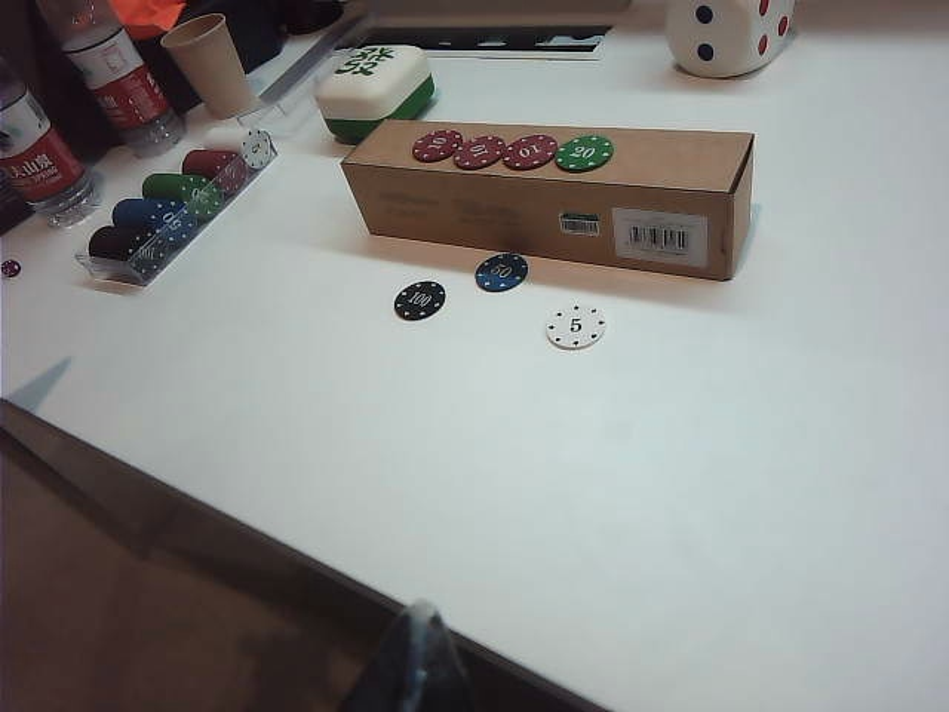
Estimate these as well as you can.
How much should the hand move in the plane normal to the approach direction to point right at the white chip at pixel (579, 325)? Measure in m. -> 0.064 right, 0.130 down
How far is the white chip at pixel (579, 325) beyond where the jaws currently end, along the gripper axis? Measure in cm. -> 32.0
